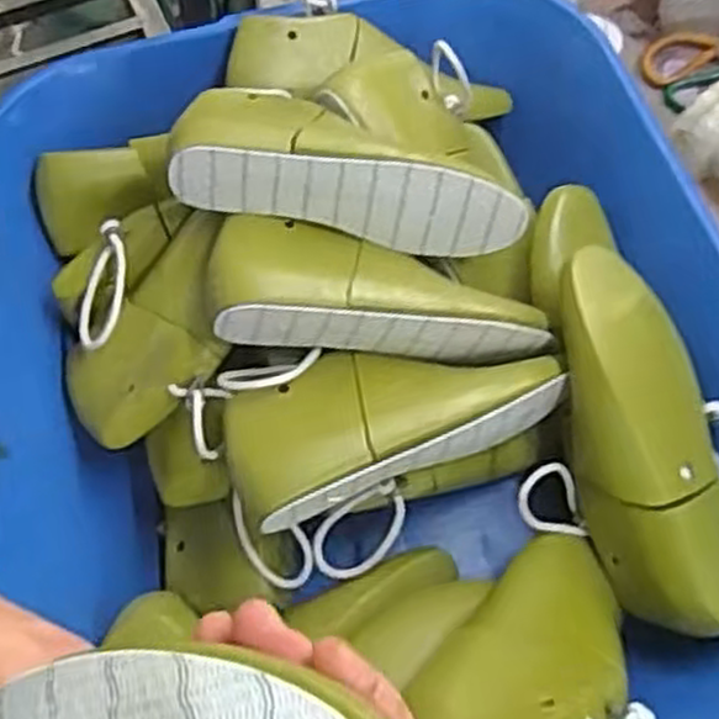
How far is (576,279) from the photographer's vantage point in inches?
23.25

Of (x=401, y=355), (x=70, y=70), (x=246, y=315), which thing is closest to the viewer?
(x=246, y=315)

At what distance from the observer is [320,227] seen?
2.003 ft

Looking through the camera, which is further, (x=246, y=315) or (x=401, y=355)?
(x=401, y=355)

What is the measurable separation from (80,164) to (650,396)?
45.6cm

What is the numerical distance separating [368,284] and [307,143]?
3.96 inches

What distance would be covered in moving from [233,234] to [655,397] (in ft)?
0.969

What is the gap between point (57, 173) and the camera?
68.7 cm

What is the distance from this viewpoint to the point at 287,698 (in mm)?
234

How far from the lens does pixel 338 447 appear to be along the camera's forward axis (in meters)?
0.588

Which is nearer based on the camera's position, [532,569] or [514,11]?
[532,569]

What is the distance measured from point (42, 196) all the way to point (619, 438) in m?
0.464

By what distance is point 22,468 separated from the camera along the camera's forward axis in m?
0.680

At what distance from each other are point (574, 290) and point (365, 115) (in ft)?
0.663

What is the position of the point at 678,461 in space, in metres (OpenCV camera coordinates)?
(0.201, 0.059, 0.593)

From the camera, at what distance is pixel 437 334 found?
0.607m

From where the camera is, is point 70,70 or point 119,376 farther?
point 70,70

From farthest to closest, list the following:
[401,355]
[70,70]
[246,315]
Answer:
[70,70] → [401,355] → [246,315]

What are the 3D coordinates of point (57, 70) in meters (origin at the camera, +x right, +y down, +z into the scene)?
(-0.251, -0.239, 0.698)

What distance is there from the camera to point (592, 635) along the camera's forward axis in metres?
0.571

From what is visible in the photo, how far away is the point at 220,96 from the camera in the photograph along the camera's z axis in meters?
0.609

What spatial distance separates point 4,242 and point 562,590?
47.9 centimetres

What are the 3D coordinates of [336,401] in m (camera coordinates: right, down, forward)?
(-0.017, 0.023, 0.604)
